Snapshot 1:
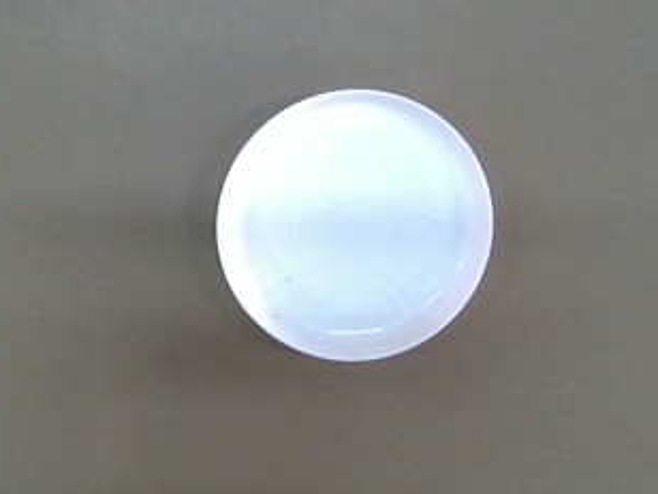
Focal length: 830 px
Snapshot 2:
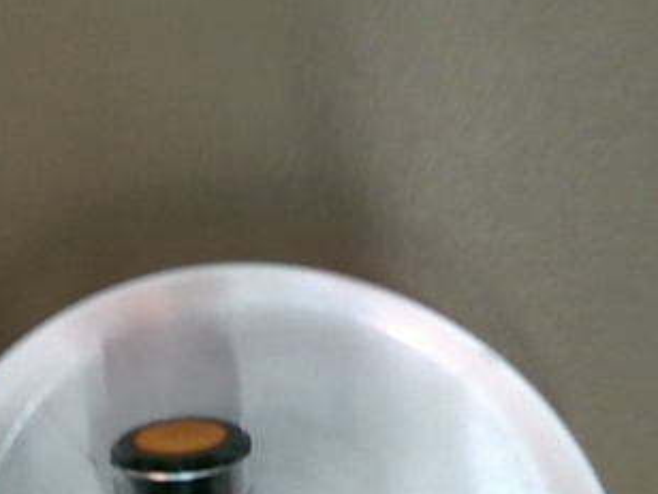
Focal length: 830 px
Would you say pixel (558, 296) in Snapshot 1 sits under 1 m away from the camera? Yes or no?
yes
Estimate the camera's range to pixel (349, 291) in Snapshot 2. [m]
0.200 m
